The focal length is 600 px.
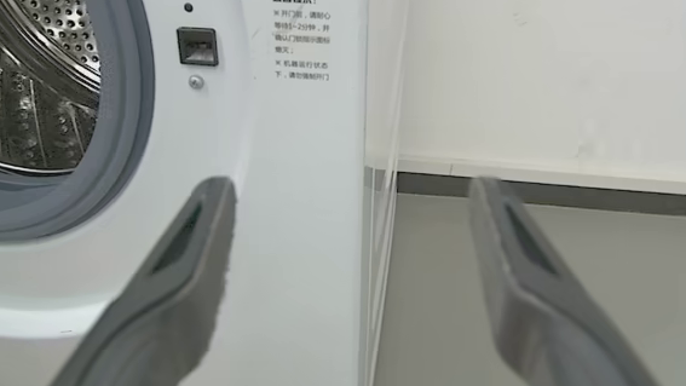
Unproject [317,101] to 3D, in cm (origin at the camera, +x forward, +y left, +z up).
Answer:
(32.6, 1.4, 5.1)

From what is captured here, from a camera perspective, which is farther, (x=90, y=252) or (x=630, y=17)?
(x=630, y=17)

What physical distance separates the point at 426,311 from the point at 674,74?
51.4 cm

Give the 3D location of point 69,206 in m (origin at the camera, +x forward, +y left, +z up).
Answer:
(0.423, 0.195, -0.009)

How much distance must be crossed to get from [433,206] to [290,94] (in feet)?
2.45

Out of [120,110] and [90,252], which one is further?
[90,252]

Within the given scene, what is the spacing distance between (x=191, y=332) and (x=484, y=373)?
2.368ft

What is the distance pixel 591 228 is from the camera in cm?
98.5

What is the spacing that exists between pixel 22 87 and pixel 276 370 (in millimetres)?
550

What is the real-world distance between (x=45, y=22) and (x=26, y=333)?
484mm

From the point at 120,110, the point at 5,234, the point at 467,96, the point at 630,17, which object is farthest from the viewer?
the point at 467,96

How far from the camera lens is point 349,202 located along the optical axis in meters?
0.36

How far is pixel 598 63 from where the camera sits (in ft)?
2.92

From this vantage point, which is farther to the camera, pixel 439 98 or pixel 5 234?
pixel 439 98

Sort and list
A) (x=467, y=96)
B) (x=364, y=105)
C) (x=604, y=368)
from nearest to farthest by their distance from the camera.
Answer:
(x=604, y=368)
(x=364, y=105)
(x=467, y=96)

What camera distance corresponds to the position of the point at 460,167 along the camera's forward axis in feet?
3.37

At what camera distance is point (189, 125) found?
14.65 inches

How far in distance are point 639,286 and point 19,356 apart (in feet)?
2.61

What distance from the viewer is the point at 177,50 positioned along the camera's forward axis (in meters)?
0.34

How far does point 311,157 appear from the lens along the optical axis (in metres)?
0.35

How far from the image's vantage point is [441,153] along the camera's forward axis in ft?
3.38

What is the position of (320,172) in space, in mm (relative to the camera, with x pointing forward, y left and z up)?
(352, 14, 13)

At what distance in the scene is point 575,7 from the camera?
0.85m
